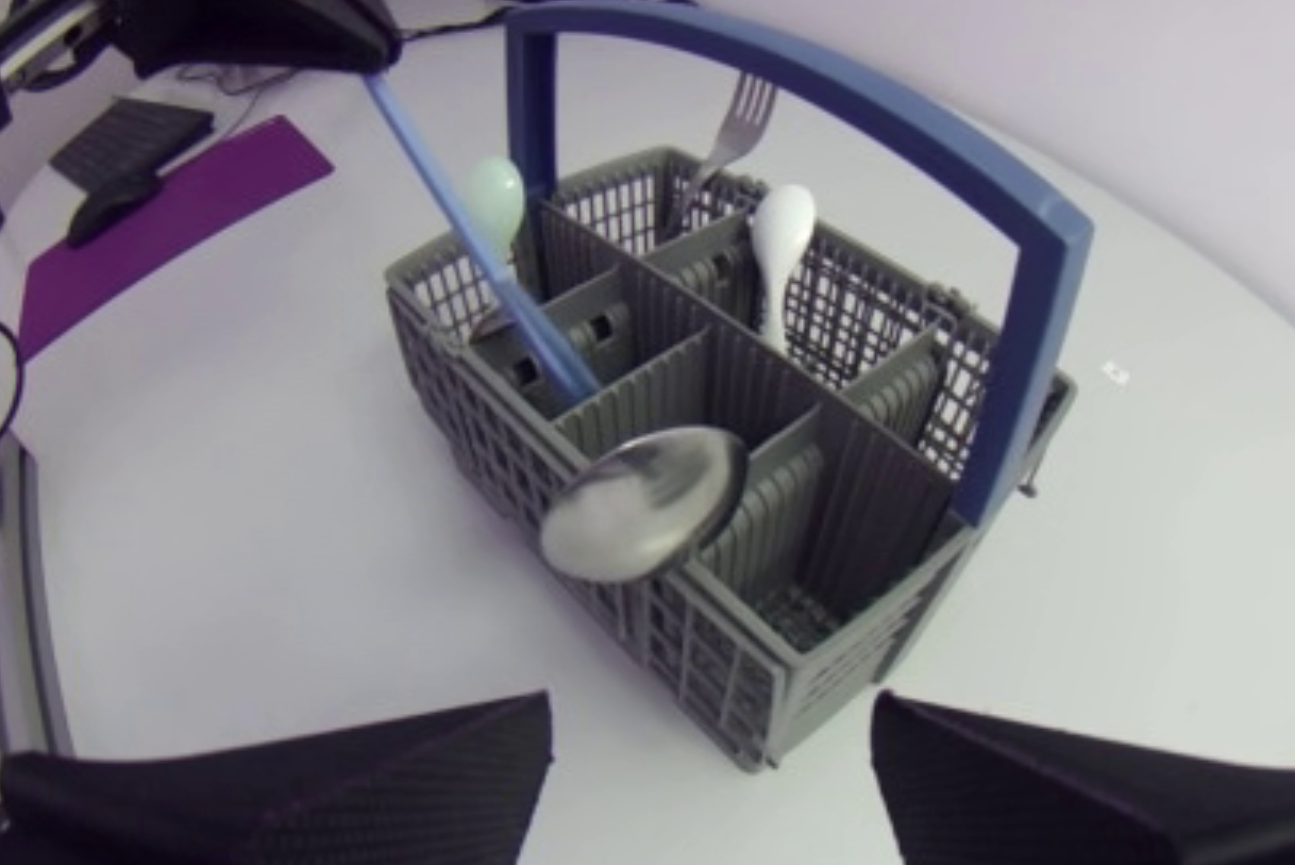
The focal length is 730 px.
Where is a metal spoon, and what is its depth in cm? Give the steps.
Location: (645, 505)
Endpoints: (550, 567), (742, 447)
Apparent size = √((742 - 550)² + (567 - 447)²) = 226 px
Real size ≈ 4.6 cm
Depth = focal length × real size / apparent size = 730 × 4.6 / 226 = 14.9 cm
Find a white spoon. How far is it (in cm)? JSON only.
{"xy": [783, 221], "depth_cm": 27.3}
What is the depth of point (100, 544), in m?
0.304
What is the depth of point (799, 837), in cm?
25.2
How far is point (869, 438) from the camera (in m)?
0.213
